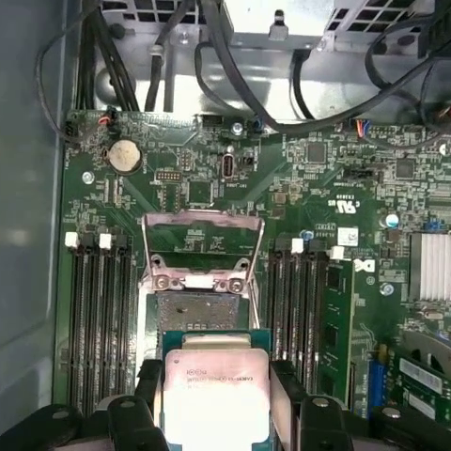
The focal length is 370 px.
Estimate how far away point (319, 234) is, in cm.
23.9
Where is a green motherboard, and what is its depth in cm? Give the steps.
Position in the image: (334, 206)
Opposite edges: (59, 261), (418, 267)
Apparent size = sqrt((418 - 59)^2 + (267 - 261)^2) = 359 px
Real size: about 22.7 cm
Distance from the camera = focal length * real size / apparent size = 370 * 22.7 / 359 = 23.4 cm
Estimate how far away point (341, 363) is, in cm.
20.9
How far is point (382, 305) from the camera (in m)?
0.237
